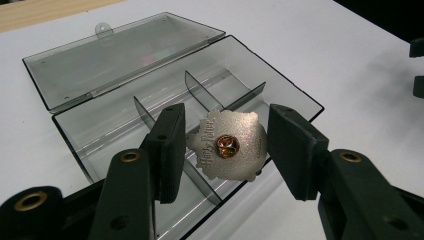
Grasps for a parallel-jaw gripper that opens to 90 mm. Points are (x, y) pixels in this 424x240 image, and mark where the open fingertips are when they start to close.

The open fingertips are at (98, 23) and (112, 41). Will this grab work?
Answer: Yes

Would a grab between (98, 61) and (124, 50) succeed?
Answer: No

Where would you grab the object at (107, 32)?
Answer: [[91, 37], [116, 28]]

